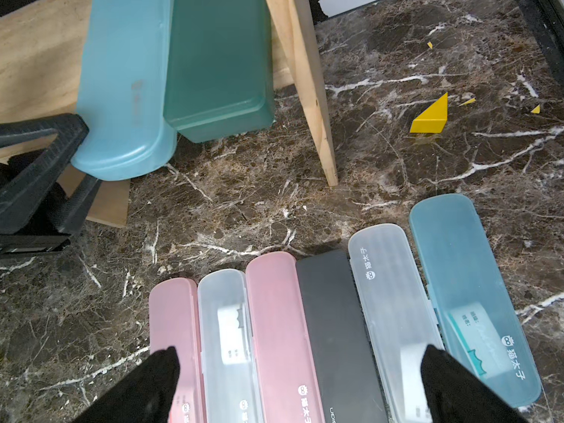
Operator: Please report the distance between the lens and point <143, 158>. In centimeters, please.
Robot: 17.6 cm
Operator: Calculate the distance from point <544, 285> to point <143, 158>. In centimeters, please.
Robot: 41.6 cm
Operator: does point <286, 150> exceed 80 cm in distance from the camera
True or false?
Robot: false
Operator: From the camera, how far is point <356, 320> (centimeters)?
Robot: 30.3 cm
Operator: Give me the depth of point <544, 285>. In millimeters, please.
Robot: 268 mm
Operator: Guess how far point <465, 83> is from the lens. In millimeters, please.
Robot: 355 mm
